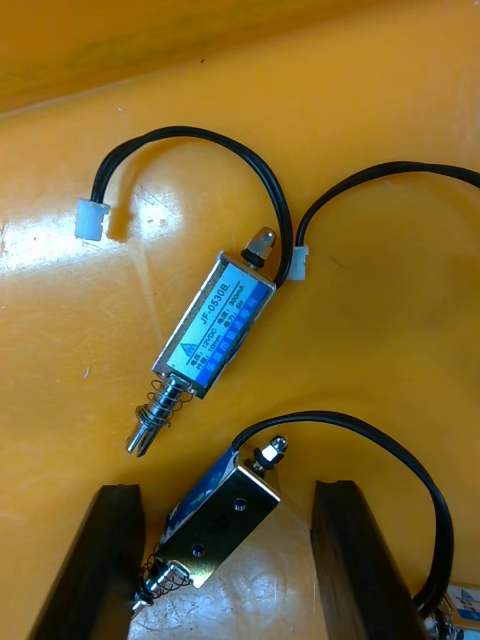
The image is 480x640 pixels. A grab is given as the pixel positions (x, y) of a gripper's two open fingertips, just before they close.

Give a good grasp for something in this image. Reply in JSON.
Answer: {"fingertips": [[153, 468], [266, 555]]}

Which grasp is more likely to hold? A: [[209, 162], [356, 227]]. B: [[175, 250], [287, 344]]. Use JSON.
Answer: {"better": "B", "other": "misses"}

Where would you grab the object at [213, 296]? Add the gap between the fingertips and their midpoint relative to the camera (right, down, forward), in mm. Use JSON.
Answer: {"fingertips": [[125, 319], [254, 399]], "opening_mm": 37, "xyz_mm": [-10, 12, 96]}

